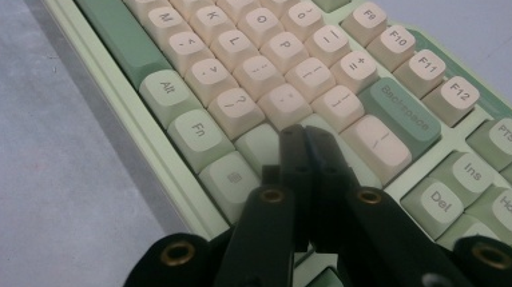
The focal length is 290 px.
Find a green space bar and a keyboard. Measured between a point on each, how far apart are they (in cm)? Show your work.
Green space bar: at (138, 56), depth ≈ 12.2 cm
Keyboard: at (225, 62), depth ≈ 13.1 cm
Difference in the image plane ≈ 3.5 cm
Depth difference = 13.1 - 12.2 = 0.9 cm
Total distance = √(difference in the image plane² + depth difference²) = √(3.5² + 0.9²) = 3.6 cm
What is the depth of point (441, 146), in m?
0.126
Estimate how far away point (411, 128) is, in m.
0.120
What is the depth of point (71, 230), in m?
0.112
